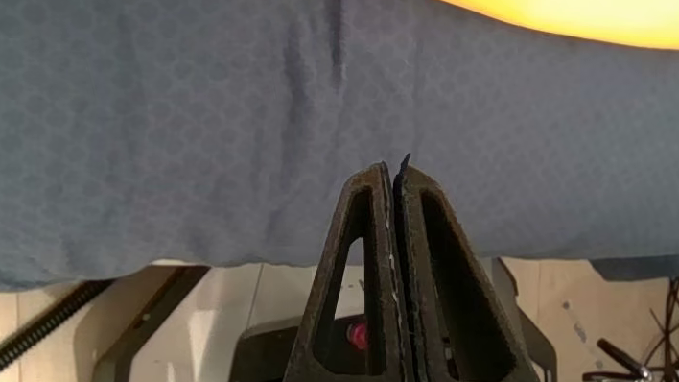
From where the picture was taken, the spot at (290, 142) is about 9 inches away.
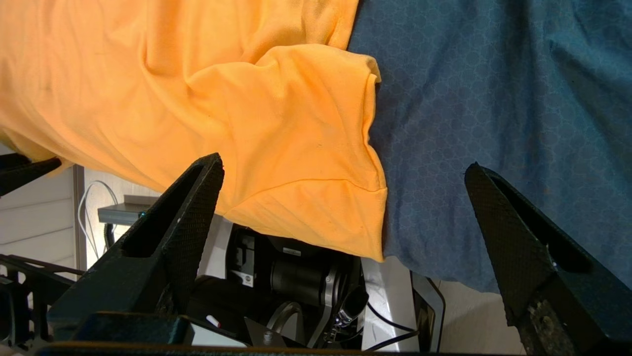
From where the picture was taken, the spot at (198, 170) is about 4 inches away.
